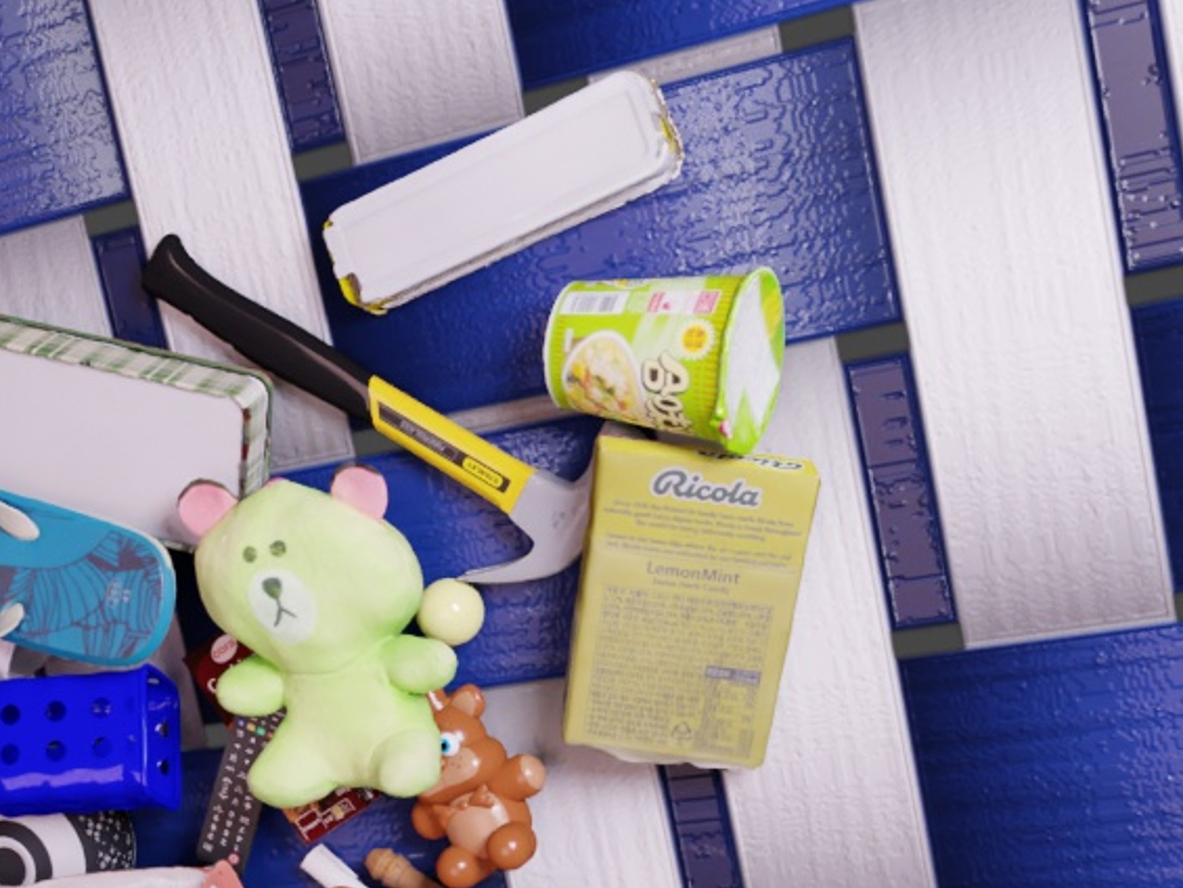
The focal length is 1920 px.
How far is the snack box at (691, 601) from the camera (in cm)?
107.3
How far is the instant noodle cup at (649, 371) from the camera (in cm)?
103.5
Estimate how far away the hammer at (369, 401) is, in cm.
113.8
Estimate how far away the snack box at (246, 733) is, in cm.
120.4
